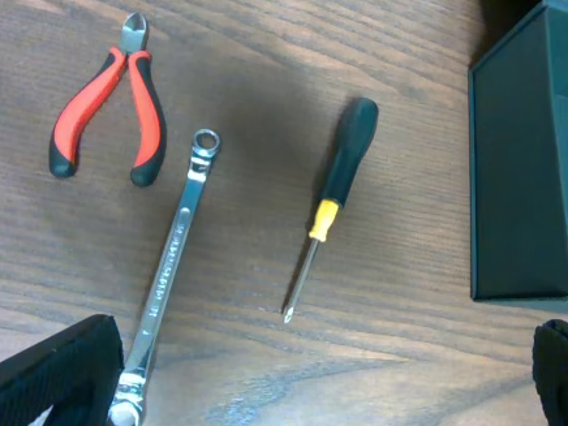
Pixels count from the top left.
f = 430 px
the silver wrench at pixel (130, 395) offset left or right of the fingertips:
96 millimeters left
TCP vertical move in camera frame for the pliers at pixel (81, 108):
up
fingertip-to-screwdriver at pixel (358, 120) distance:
195 millimeters
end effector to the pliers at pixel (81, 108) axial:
156 millimeters
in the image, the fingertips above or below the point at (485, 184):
below
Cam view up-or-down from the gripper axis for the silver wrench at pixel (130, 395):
down
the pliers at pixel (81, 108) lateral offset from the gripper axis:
135 millimeters left
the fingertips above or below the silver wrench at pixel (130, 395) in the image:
above
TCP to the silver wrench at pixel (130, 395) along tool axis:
70 millimeters
